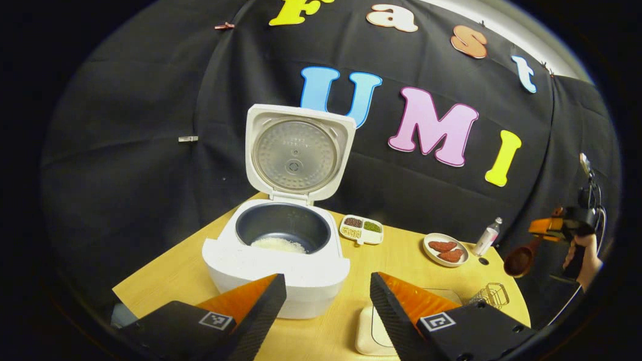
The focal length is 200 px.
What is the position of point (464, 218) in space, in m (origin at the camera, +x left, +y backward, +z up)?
(-0.687, -0.734, -0.200)

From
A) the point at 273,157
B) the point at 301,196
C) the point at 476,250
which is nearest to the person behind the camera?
the point at 273,157

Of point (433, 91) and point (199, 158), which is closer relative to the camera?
point (433, 91)

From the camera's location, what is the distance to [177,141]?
2.323 feet

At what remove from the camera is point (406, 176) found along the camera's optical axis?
0.746 m

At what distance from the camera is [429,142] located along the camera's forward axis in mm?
683

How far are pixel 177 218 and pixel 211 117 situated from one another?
1.972ft

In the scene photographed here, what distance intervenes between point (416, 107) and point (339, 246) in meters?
0.649

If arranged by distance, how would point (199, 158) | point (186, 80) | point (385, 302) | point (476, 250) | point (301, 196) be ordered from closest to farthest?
point (385, 302), point (301, 196), point (476, 250), point (186, 80), point (199, 158)

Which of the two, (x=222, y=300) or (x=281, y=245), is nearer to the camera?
(x=222, y=300)

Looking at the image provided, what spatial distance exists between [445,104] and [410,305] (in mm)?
820

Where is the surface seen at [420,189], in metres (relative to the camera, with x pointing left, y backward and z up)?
(-0.420, -0.747, -0.039)

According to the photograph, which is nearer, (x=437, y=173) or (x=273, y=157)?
(x=273, y=157)

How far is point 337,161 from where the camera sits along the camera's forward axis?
0.445 metres

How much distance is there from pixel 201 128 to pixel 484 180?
4.489 ft

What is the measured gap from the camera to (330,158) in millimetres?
444

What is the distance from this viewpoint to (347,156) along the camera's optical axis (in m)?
0.436

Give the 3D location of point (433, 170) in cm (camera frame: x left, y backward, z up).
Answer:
(-46.7, -71.2, 5.2)

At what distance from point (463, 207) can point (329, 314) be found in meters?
0.782

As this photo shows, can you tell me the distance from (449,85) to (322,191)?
0.715 metres

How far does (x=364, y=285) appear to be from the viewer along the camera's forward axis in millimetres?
426

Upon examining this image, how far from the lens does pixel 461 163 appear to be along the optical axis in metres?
0.671

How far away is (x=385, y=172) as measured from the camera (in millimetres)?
762
